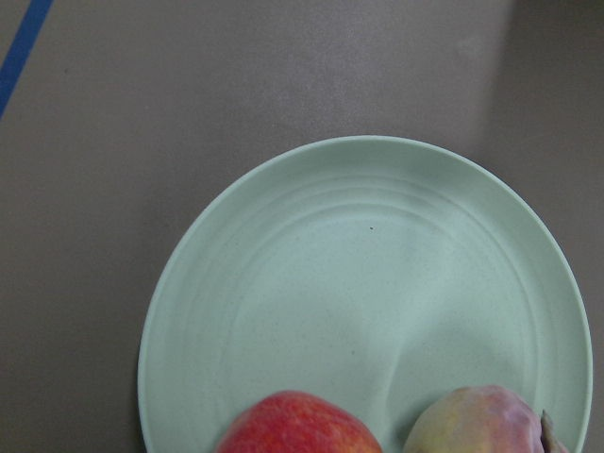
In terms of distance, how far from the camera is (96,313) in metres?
0.219

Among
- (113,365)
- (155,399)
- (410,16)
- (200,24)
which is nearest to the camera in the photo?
(155,399)

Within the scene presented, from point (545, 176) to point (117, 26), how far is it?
26.4cm

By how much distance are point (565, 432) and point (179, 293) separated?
211mm

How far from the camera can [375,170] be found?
235 millimetres

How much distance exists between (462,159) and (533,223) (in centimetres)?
5.2

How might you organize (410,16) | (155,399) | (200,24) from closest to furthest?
(155,399) < (200,24) < (410,16)

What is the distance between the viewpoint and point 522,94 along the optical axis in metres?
0.271

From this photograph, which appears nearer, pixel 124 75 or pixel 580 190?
pixel 124 75

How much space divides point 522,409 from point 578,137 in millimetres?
179

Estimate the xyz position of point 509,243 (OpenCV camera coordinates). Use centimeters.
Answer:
(11.6, 1.1, 24.4)

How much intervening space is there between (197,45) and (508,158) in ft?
0.637

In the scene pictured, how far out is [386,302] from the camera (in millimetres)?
239

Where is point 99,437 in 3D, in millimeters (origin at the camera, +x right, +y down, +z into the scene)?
(-100, 105, 214)

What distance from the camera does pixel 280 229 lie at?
0.751ft

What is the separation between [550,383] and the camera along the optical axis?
23.5 cm

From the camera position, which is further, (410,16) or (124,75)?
(410,16)

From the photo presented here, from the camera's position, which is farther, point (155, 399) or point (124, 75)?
point (124, 75)

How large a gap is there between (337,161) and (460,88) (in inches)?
3.92

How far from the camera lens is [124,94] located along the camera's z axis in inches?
9.14

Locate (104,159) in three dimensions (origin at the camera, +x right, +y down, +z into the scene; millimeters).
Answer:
(-103, -34, 227)

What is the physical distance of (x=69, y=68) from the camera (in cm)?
22.9

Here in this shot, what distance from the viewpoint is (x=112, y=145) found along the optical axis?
229 millimetres
